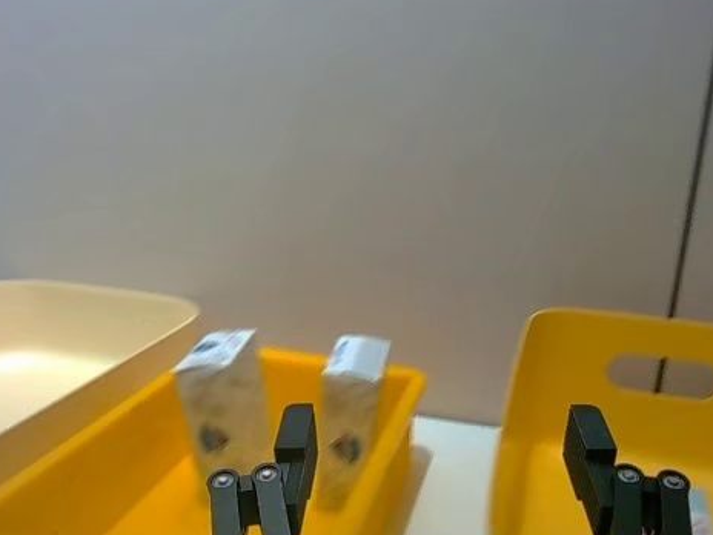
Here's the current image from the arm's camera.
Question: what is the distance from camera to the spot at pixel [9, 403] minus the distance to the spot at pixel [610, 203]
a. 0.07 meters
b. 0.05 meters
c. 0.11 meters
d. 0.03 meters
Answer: c. 0.11 meters

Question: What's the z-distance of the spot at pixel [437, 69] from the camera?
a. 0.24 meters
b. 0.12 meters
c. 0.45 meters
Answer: c. 0.45 meters

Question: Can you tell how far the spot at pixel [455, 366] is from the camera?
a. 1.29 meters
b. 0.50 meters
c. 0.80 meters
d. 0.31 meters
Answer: b. 0.50 meters

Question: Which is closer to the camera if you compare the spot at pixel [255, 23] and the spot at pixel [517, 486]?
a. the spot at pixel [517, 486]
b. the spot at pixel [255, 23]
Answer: a. the spot at pixel [517, 486]

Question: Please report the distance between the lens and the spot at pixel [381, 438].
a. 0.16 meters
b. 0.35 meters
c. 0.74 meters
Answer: b. 0.35 meters

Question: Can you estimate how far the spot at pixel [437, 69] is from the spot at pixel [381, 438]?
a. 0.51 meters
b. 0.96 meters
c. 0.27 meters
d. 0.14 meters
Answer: c. 0.27 meters

